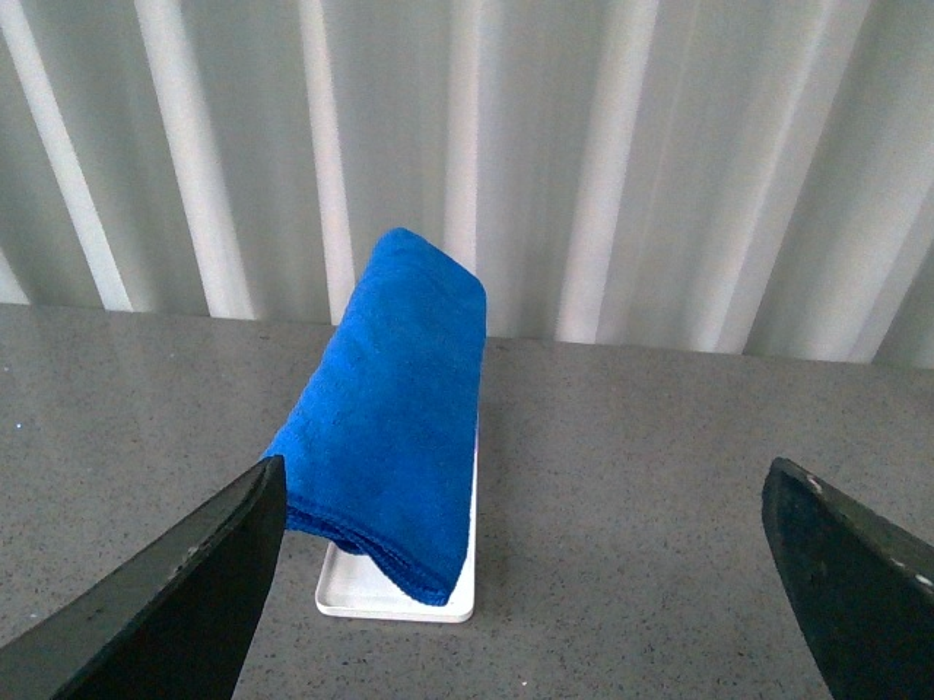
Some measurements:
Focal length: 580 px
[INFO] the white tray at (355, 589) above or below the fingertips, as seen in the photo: below
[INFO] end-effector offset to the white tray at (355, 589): left: 85 mm; down: 269 mm; forward: 190 mm
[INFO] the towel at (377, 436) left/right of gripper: left
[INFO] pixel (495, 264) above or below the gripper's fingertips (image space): above
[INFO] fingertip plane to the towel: 180 mm
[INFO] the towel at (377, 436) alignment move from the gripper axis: left: 58 mm; down: 129 mm
